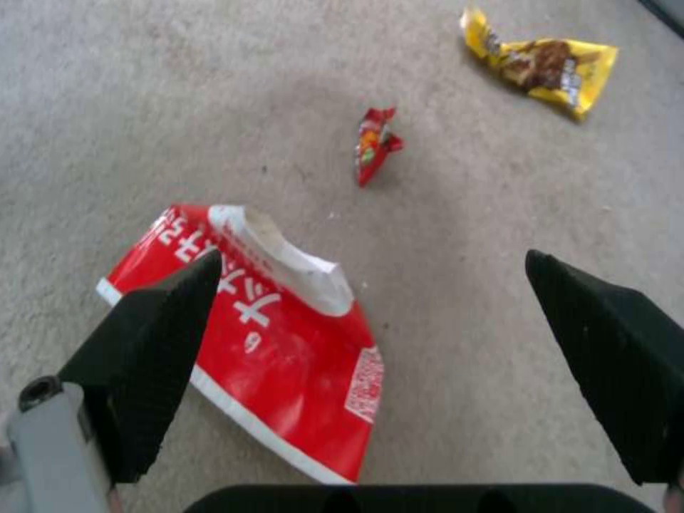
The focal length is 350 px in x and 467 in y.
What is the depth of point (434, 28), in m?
0.47
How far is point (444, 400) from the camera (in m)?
0.24
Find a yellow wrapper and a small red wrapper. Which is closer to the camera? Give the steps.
Yellow wrapper: at (566, 72), depth ≈ 44.5 cm
Small red wrapper: at (378, 141), depth ≈ 30.9 cm
Depths: 30.9 < 44.5
Closer to the camera: small red wrapper
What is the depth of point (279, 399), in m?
0.19
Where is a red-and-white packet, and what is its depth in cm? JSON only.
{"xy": [288, 364], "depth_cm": 19.8}
